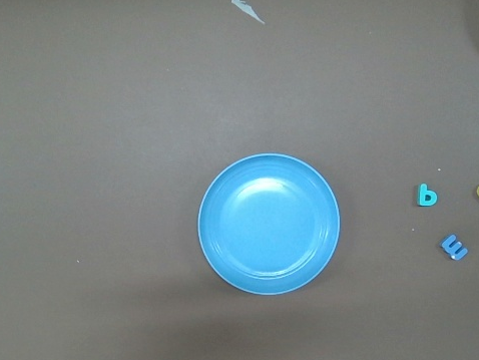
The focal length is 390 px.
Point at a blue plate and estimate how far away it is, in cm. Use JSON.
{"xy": [269, 223], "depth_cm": 55.7}
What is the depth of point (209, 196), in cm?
53.9
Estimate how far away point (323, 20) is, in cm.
53.0
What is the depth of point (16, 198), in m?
0.557
